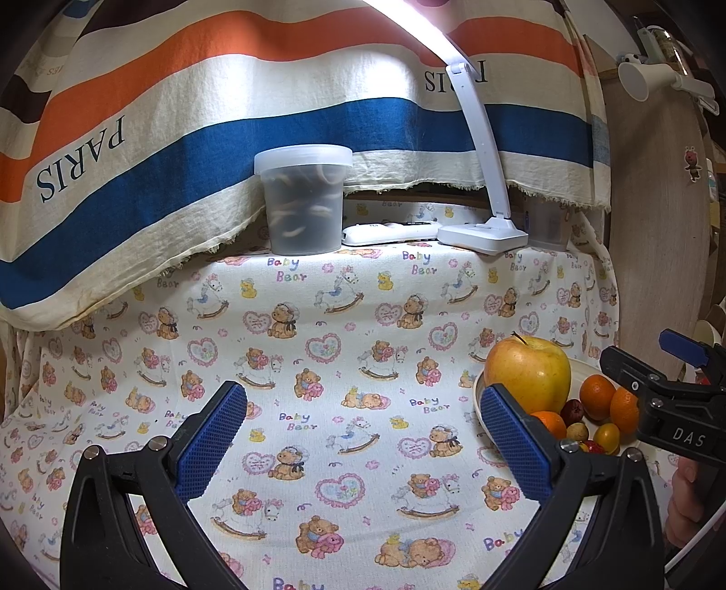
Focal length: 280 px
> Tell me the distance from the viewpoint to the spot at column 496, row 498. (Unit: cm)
15.0 centimeters
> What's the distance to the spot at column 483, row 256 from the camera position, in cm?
29.3 centimeters
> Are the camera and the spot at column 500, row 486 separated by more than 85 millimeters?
yes
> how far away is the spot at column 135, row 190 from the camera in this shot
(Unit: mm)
176 millimeters
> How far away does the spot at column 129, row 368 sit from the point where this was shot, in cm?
23.8 centimeters
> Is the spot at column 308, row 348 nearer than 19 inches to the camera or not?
yes
